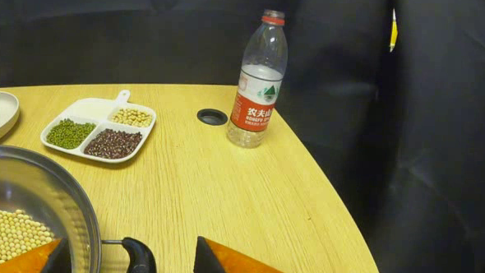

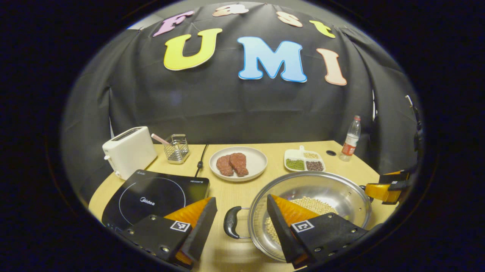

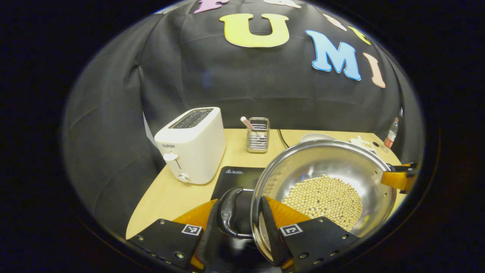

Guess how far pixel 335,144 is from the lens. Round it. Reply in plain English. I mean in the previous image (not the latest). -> Depth: 23 in.
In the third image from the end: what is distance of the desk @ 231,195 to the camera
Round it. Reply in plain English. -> 13 in or so.
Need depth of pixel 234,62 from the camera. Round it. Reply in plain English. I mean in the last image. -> Looks like 18 in.
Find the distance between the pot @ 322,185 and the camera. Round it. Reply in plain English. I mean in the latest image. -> 7 in, roughly.
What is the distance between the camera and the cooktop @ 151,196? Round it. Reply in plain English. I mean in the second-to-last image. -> Roughly 8 in from the viewpoint.
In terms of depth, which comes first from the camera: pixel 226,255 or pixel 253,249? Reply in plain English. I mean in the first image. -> Pixel 226,255 is nearer.
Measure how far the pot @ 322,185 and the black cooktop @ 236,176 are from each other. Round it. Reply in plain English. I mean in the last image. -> About 8 in, straight-line.
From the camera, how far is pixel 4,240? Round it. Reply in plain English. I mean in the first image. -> About 6 in.
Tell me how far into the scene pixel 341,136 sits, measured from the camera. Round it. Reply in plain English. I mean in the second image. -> Depth: 25 in.
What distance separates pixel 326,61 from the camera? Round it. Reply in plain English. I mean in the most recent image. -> The camera is 15 in from pixel 326,61.
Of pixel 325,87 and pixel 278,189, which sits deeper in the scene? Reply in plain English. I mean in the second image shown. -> I think pixel 325,87.
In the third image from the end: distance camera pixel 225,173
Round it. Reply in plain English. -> Around 14 in.
